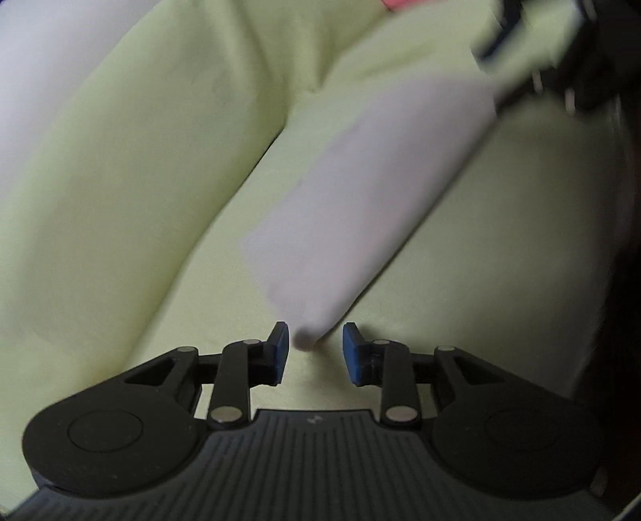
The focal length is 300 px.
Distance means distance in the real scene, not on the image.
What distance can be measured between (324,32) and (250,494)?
80.3cm

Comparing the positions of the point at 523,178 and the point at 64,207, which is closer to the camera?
the point at 523,178

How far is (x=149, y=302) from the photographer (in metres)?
0.539

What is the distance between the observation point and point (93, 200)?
442 millimetres

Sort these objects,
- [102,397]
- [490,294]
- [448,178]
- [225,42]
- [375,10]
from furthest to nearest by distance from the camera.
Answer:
[375,10] > [225,42] > [448,178] > [490,294] > [102,397]

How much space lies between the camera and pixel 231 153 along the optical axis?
1.887ft

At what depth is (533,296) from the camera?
0.451 feet

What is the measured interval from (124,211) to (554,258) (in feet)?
2.026

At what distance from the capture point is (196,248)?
1.896 feet

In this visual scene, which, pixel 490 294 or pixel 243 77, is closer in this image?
pixel 490 294

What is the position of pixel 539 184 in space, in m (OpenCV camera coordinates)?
(0.157, -0.050, 0.163)

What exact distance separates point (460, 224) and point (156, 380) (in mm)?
208

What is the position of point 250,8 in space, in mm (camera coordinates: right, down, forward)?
(-151, -568, 499)

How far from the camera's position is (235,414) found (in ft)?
0.195

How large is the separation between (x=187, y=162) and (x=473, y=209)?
0.519 meters

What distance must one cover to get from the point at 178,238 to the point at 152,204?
8.5cm

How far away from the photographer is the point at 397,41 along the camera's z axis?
516 millimetres

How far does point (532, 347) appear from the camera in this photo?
4.90 inches

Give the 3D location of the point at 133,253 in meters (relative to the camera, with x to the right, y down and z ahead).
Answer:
(-0.356, -0.003, 0.505)

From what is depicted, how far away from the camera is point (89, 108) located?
406 mm

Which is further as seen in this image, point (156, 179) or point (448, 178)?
point (156, 179)

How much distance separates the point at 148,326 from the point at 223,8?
71.8cm

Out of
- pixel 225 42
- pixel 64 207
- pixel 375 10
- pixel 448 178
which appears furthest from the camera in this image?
pixel 375 10
